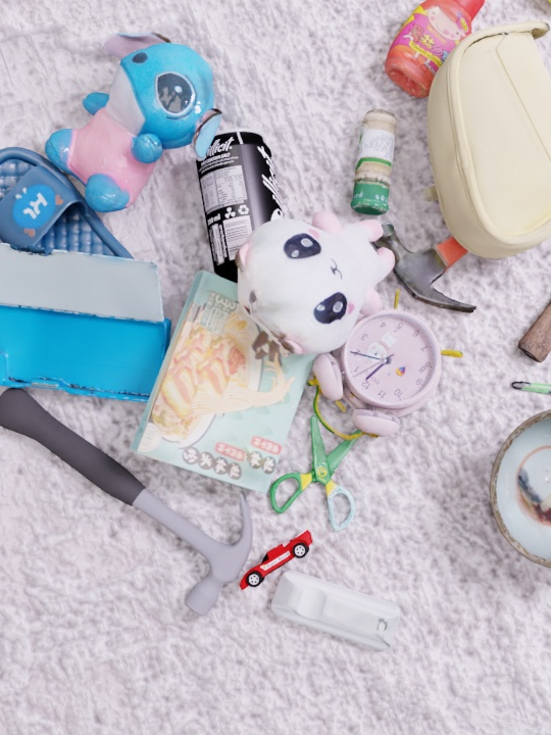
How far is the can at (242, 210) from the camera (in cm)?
98.1
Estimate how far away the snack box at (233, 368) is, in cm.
96.1
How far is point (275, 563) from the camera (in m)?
0.959
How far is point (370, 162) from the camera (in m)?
0.990
